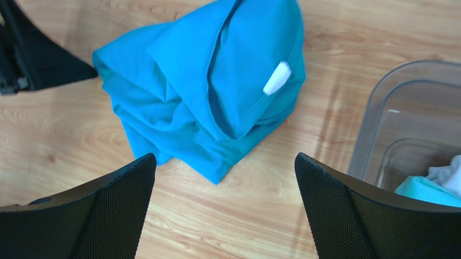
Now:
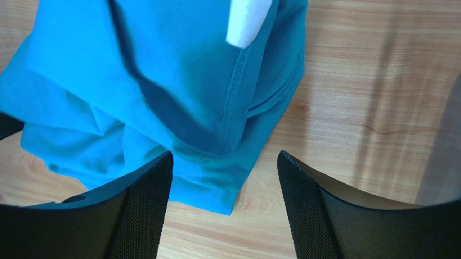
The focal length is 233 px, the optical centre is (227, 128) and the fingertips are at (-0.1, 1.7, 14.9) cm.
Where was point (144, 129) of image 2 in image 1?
[193, 110]
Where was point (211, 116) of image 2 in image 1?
[236, 117]
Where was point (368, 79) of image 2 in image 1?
[323, 108]
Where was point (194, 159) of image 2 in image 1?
[215, 137]
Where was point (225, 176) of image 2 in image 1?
[228, 151]
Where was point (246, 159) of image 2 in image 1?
[244, 147]
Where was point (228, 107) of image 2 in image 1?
[248, 116]
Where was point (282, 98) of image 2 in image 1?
[277, 120]
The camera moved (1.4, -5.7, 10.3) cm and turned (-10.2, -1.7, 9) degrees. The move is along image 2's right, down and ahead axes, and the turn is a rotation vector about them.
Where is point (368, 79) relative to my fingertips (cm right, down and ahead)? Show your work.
Match in image 1: (323, 108)
Lens distortion: small
With the camera's turn undone = (323, 108) rotated by (10.2, 1.7, -9) degrees = (327, 48)
Parallax in x = 327 - 368 = -41 px
Pixels from centre = 327 - 227 = 100 px
Depth = (focal length * move right - pixels from centre * move ahead) / parallax = (233 * 1.4 - 100 * 10.3) / (-41) = (326.2 - 1030) / (-41) = -703.8 / (-41) = 17.2 cm
Right of the camera = (x - centre x) * depth / focal length = (368 - 227) * 17.2 / 233 = 10.4 cm
Down from the camera = (y - centre y) * depth / focal length = (79 - 128) * 17.2 / 233 = -3.6 cm
Offset = (right, down, depth) - fingertips = (10.4, -3.6, 17.2) - (-0.1, 1.7, 14.9) = (10.5, -5.3, 2.3) cm
If I closed now, would that point be between the fingertips? no
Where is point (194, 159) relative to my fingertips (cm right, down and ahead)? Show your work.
Match in image 1: (215, 137)
Lens distortion: small
With the camera's turn undone = (215, 137) rotated by (10.2, 1.7, -9) degrees = (220, 97)
Parallax in y = 97 - 159 = -62 px
Pixels from centre = 97 - 128 = -31 px
Depth = (focal length * move down - pixels from centre * move ahead) / parallax = (233 * (-5.7) - (-31) * 10.3) / (-62) = (-1328.1 - (-319.3)) / (-62) = -1008.8 / (-62) = 16.3 cm
Right of the camera = (x - centre x) * depth / focal length = (194 - 227) * 16.3 / 233 = -2.3 cm
Down from the camera = (y - centre y) * depth / focal length = (159 - 128) * 16.3 / 233 = 2.2 cm
Offset = (right, down, depth) - fingertips = (-2.3, 2.2, 16.3) - (-0.1, 1.7, 14.9) = (-2.2, 0.5, 1.4) cm
If I closed now, would that point be between the fingertips? maybe
